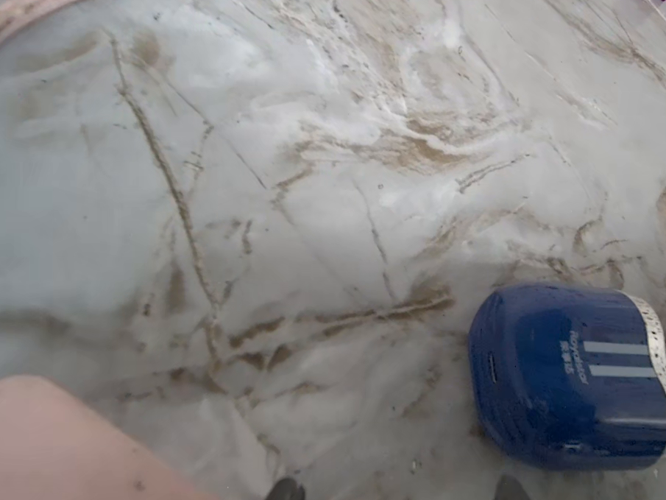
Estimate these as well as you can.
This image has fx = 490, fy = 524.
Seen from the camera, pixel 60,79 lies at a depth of fifteen centimetres.
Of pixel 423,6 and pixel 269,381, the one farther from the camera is pixel 423,6.
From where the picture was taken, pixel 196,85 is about seventeen centimetres away.
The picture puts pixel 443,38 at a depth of twenty-three centimetres.
